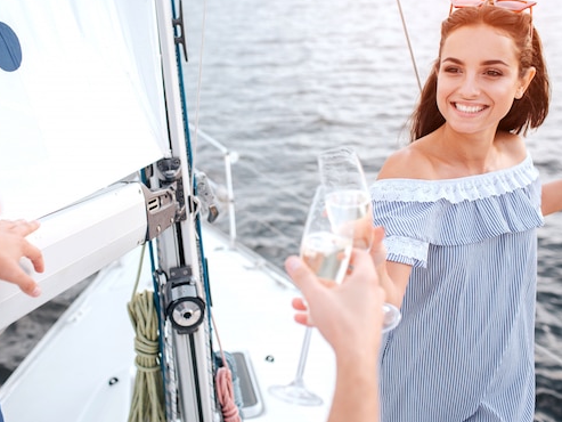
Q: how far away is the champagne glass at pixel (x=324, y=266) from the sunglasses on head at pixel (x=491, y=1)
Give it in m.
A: 0.65
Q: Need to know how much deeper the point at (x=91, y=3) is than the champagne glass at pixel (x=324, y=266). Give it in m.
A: 0.34
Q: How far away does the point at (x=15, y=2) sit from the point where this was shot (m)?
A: 1.27
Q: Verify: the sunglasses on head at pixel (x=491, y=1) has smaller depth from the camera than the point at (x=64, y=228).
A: no
